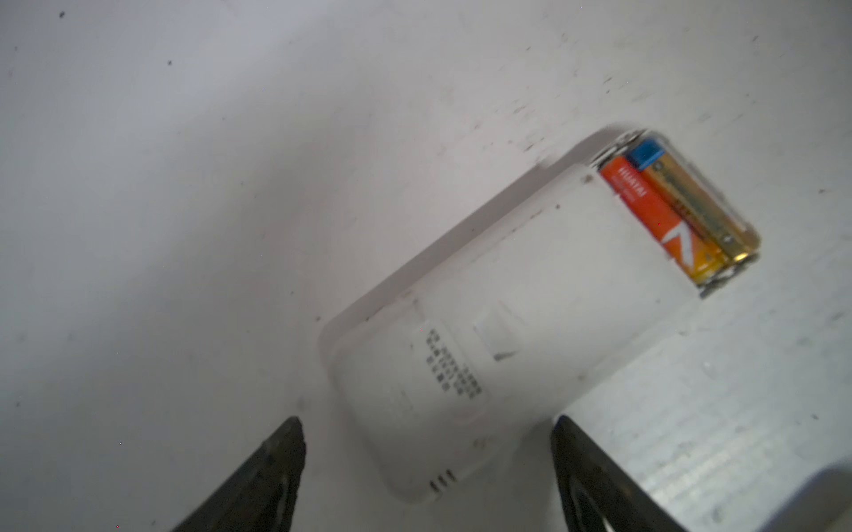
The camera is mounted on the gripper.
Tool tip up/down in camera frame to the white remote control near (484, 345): up
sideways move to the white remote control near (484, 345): 19 millimetres to the right
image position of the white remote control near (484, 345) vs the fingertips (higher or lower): higher
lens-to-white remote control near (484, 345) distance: 91 millimetres
